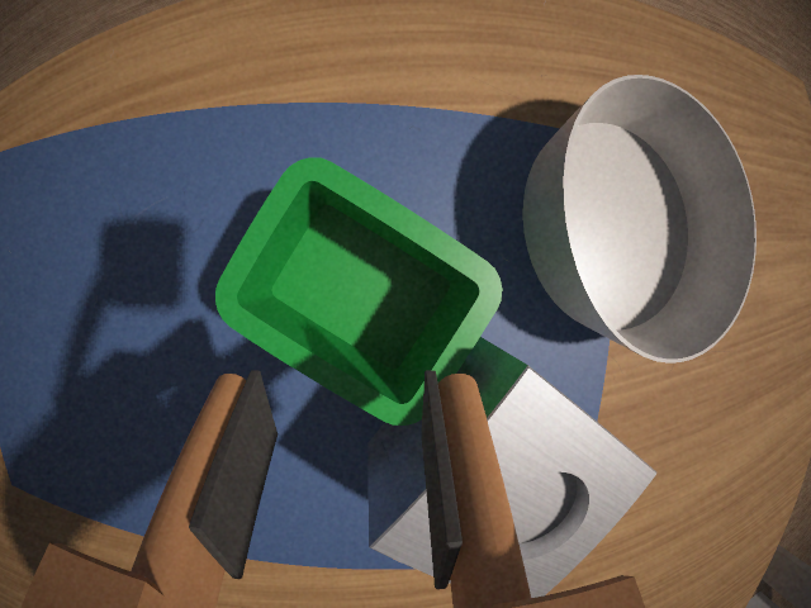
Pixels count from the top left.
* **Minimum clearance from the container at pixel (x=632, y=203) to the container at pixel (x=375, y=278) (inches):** 1.1
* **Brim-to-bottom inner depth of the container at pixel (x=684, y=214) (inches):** 1.7
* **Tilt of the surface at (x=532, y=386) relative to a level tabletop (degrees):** 0
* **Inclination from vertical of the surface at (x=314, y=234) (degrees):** 89
